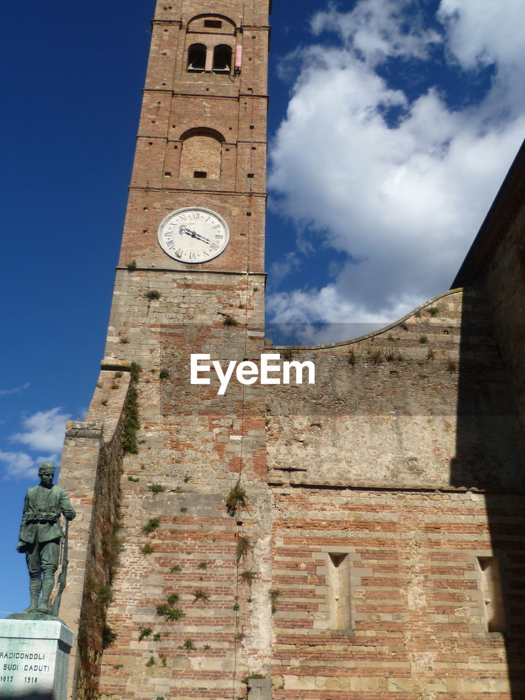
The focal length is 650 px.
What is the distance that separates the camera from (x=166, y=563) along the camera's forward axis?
491 inches

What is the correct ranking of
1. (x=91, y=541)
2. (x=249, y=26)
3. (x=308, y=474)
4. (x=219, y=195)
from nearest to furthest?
(x=91, y=541), (x=308, y=474), (x=219, y=195), (x=249, y=26)

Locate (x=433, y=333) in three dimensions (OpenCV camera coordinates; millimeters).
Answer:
(4126, -381, 15876)

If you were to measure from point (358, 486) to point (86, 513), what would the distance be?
18.7ft

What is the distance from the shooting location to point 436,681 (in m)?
11.8

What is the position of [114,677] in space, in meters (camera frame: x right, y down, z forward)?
(-2.61, 5.77, 11.33)

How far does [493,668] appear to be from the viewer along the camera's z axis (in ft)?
39.3

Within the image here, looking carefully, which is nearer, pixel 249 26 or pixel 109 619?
pixel 109 619

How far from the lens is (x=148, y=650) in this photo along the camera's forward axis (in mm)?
11610

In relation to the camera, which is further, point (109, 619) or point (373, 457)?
point (373, 457)

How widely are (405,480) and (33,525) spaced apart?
26.8 feet

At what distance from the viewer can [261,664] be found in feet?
38.2

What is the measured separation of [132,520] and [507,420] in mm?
8503

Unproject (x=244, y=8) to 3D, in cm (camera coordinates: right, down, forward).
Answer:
(-65, -1188, 2318)

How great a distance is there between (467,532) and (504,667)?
2.51 meters

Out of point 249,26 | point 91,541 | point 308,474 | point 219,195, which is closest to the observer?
point 91,541

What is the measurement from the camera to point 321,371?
1510 cm

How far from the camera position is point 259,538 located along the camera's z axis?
12.8m

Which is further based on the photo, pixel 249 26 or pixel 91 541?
pixel 249 26

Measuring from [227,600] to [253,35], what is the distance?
1828 cm

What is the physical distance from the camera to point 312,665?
38.6 ft

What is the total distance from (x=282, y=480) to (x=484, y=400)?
5.10 m

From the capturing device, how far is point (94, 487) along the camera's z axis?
10956 millimetres
